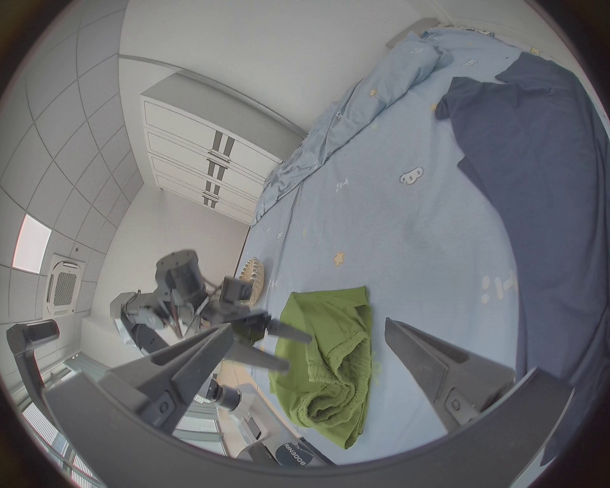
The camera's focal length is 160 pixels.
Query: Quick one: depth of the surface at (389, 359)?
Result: 196 mm
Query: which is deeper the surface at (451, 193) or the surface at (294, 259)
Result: the surface at (294, 259)
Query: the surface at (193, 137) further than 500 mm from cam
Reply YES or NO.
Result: YES
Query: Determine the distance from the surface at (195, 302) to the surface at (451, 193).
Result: 426 mm
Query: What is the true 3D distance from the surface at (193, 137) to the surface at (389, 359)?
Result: 1931 mm
